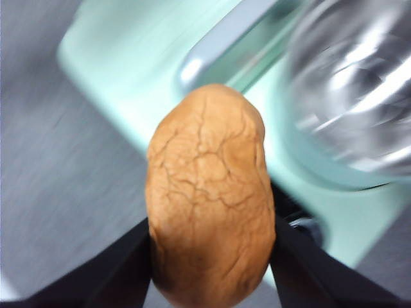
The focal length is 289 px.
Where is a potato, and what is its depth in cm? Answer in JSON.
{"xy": [209, 193], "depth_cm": 9.7}
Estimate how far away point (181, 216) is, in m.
0.097
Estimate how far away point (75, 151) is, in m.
0.351
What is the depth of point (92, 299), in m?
0.068
